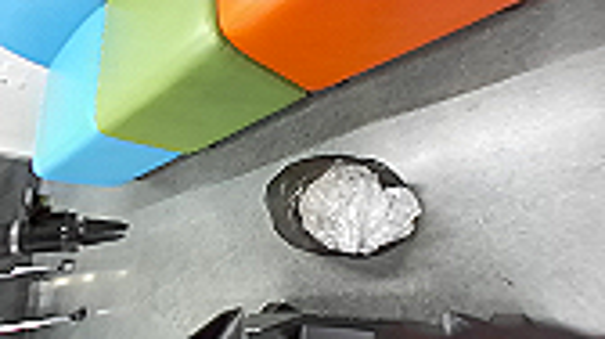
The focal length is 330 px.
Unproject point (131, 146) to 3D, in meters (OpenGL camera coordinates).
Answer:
(-0.597, 0.082, -1.139)

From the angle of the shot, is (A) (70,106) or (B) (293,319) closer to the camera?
(B) (293,319)

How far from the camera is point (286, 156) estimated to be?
1110mm

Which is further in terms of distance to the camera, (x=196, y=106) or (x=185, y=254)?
(x=185, y=254)

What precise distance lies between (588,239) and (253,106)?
2.742 feet

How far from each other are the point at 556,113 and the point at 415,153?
30.0cm

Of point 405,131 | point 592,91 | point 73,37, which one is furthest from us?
point 73,37

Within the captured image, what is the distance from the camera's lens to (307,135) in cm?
106.8

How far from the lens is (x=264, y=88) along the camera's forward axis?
2.858 feet

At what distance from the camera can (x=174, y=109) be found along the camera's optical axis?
92.1 cm

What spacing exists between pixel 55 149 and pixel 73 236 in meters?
0.83

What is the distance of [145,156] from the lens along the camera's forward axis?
1256mm

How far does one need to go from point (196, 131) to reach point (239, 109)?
7.96 inches

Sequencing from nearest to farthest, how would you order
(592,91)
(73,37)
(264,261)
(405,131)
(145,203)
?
(592,91) < (405,131) < (264,261) < (73,37) < (145,203)

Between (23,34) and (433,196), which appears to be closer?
(433,196)

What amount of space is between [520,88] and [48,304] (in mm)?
2804

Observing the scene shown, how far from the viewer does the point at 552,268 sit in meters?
0.65

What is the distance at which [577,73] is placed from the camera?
67.8 centimetres

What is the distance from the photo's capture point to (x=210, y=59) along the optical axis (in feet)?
2.40

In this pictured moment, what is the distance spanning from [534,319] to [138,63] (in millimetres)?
1104

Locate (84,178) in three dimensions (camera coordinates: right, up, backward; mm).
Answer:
(-944, -39, -1413)

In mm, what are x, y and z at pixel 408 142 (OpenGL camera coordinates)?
(283, 72, -861)

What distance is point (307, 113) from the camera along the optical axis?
1083mm
